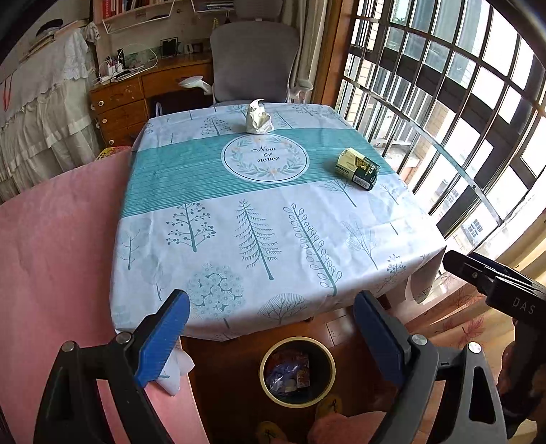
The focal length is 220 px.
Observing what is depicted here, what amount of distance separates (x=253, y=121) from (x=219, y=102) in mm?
806

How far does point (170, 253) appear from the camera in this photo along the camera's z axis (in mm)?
322

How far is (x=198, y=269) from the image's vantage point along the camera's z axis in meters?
0.312

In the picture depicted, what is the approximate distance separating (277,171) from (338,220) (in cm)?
16.7

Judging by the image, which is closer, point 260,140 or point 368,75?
point 260,140

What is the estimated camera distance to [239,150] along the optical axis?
50.5cm

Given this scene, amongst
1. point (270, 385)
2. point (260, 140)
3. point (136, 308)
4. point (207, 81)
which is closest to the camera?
point (136, 308)

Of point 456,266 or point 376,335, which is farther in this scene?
point 456,266

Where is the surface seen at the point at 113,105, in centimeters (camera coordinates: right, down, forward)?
(-94.8, -71.6, 92.8)

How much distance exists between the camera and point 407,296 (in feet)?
1.736

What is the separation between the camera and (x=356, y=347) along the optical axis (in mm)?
838

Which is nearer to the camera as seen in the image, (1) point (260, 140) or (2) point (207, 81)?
(1) point (260, 140)

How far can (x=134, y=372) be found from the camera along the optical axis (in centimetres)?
5.2

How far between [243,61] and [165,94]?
553mm

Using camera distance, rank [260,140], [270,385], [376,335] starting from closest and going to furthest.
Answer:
[376,335], [260,140], [270,385]

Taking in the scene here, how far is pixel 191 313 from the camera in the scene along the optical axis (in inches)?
10.59

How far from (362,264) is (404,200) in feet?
0.778

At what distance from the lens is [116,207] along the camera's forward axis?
52.9 cm

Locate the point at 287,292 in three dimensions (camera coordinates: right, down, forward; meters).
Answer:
(0.021, 0.100, 0.304)

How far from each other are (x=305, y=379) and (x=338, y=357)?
0.222 meters

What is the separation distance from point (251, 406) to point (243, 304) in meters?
0.715

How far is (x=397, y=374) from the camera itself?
0.188 feet

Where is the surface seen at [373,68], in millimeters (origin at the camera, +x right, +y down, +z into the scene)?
(482, -742, 790)
